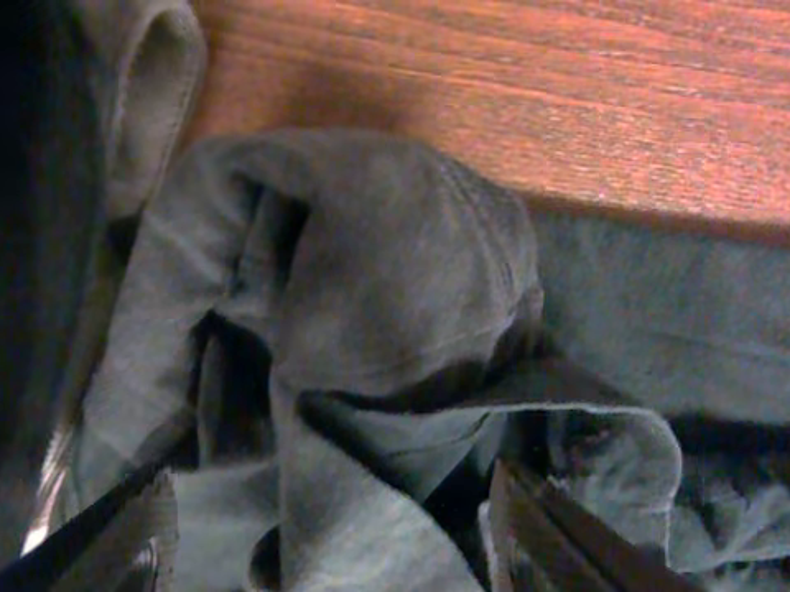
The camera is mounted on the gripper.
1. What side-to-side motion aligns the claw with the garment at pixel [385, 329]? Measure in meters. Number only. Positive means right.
+0.011
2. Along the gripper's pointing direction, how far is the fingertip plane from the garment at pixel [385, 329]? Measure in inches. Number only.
1.1
